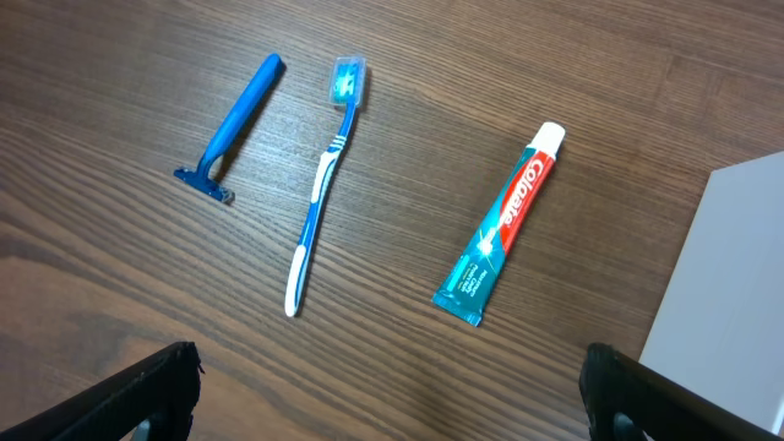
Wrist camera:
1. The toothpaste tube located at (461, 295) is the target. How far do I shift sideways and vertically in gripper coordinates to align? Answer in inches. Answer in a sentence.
The alignment correction needed for the toothpaste tube located at (461, 295) in the gripper frame is 1.8 inches right and 3.5 inches down.
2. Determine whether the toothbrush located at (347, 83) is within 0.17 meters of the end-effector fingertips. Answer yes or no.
no
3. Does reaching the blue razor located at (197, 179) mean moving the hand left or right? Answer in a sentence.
With respect to the fingers, the blue razor located at (197, 179) is located on the left.
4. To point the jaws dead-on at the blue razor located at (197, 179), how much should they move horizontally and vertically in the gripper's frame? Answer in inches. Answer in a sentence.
The sideways and vertical offset from the gripper's axis to the blue razor located at (197, 179) is 5.4 inches left and 0.9 inches down.
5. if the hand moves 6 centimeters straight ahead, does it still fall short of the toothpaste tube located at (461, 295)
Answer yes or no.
yes
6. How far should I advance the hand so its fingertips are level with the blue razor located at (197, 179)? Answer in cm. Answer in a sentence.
Depth-wise, along the approach, the blue razor located at (197, 179) lies in front of the fingers by 19.1 centimeters.
